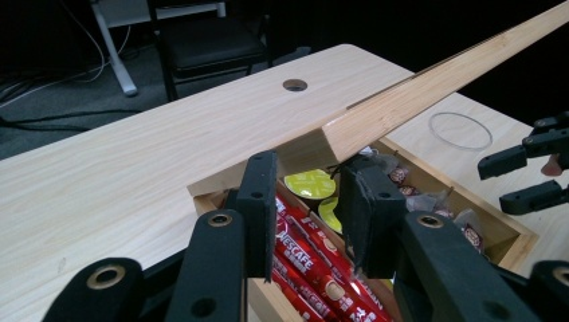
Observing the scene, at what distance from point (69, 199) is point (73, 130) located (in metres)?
1.340

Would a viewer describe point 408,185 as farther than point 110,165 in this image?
No

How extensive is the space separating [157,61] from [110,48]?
11.75 inches

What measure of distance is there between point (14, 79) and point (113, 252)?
6.928ft

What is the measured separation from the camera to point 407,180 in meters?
0.338

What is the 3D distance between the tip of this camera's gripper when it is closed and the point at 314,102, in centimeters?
44.5

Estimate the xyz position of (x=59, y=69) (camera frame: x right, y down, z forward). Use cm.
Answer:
(-122.2, -50.0, 156.9)

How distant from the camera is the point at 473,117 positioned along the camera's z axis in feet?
1.701

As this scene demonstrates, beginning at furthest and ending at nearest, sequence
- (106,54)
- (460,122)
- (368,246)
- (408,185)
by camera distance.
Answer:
(106,54) > (460,122) > (408,185) > (368,246)

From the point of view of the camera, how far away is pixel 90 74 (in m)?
1.819

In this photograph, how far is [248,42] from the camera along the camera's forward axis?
1208mm

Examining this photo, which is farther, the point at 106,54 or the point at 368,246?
the point at 106,54

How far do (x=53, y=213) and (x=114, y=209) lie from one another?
7.1 centimetres

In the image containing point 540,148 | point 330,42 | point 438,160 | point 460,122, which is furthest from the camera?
point 330,42

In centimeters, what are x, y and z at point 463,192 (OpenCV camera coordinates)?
(18.3, 3.2, 29.7)

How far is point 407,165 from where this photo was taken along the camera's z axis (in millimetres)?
332

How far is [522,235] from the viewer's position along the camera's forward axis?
262 mm

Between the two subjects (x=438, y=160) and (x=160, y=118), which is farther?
(x=160, y=118)

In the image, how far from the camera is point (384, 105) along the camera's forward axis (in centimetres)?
9.4

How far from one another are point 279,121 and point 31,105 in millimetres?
1773

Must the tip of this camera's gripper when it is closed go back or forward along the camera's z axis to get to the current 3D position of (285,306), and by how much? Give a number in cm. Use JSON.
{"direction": "forward", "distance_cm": 8.8}

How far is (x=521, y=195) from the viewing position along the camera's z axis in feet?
0.770

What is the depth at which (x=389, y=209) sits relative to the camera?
2.60 inches

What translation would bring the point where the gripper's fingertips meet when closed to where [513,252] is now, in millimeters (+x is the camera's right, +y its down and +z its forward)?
(188, 72, 136)

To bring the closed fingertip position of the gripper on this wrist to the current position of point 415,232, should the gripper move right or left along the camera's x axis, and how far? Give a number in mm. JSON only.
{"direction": "right", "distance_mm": 17}

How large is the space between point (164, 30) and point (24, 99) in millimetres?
1008

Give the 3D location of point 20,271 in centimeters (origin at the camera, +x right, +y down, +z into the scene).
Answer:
(-27.0, 11.3, 29.6)
